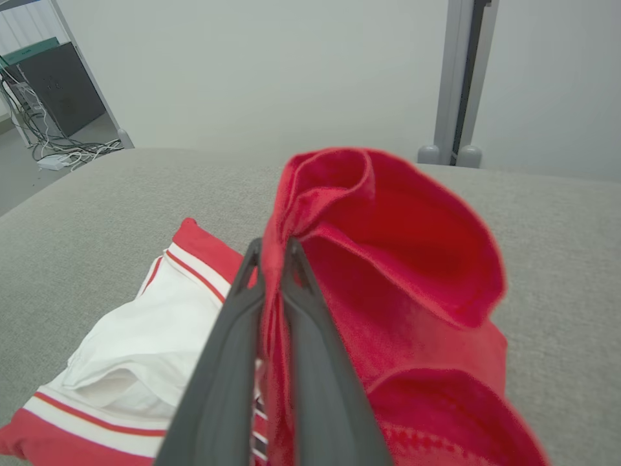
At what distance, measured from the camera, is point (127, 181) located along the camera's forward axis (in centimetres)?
43.6

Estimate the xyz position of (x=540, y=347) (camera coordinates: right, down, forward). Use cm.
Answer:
(13.2, 6.6, 19.3)

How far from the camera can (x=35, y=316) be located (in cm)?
25.3

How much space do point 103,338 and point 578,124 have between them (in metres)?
0.70

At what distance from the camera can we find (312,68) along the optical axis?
63.7 centimetres

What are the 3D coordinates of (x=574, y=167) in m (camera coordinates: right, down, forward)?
(0.453, -0.112, 0.577)

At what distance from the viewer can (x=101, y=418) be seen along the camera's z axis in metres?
0.18

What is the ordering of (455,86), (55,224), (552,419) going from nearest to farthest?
(552,419) < (55,224) < (455,86)

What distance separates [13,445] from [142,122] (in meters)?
1.01

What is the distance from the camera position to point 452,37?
20.54 inches

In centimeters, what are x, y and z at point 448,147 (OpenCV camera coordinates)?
(26.6, -16.7, 63.9)

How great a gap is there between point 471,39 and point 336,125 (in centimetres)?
27.7

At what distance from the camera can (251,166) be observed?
423 millimetres

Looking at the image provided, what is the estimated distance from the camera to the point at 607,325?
199 millimetres

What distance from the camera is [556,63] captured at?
1.621ft

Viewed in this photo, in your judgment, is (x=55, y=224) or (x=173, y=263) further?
(x=55, y=224)

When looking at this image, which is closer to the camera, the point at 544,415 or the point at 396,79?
the point at 544,415

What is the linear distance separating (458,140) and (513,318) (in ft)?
1.67

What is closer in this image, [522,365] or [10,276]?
[522,365]

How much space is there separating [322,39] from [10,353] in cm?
64.7

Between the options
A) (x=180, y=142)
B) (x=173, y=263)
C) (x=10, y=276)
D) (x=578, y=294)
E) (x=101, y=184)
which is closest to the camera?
(x=578, y=294)

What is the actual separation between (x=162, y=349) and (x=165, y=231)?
0.16 meters

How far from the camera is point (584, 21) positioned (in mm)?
449
